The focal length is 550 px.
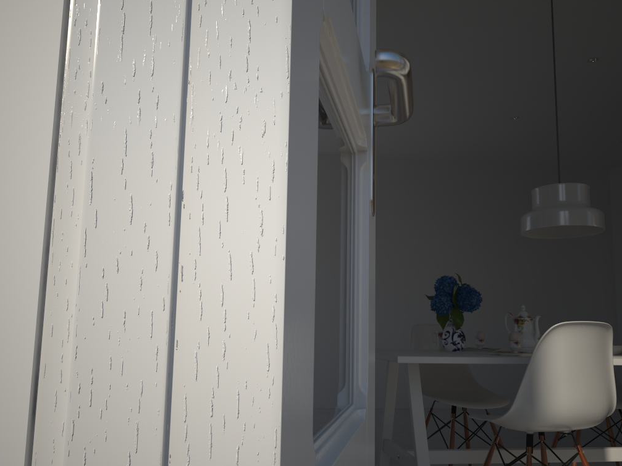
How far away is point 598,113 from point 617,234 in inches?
76.5

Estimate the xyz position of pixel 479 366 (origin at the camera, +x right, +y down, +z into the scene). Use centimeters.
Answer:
(173, 137, 556)

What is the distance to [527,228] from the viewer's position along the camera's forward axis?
2.64 metres

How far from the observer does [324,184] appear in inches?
223

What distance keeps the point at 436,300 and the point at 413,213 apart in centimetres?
329

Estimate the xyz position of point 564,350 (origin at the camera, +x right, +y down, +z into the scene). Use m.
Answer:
(0.87, 0.41, 1.88)

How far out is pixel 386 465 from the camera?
266cm

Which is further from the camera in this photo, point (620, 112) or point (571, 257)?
point (571, 257)

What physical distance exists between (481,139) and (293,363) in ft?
17.3

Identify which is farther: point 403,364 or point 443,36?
point 403,364

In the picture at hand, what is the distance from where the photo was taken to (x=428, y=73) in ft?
12.9

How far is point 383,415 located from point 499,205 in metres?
3.86

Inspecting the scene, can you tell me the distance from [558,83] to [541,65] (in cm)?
35

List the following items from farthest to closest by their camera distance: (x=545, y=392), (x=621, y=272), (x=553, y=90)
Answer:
(x=621, y=272) → (x=553, y=90) → (x=545, y=392)

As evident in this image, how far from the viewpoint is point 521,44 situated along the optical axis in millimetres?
3519

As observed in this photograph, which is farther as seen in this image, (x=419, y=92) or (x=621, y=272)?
(x=621, y=272)

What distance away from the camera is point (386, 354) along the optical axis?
7.20ft

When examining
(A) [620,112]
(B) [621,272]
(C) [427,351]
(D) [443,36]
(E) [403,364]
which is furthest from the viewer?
(B) [621,272]

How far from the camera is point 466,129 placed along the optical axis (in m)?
5.00

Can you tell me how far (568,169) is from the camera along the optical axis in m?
6.09

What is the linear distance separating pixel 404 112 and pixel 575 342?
1480 mm

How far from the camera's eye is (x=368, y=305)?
27.9 inches

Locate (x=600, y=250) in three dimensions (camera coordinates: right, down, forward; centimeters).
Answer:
(316, 19, 598)
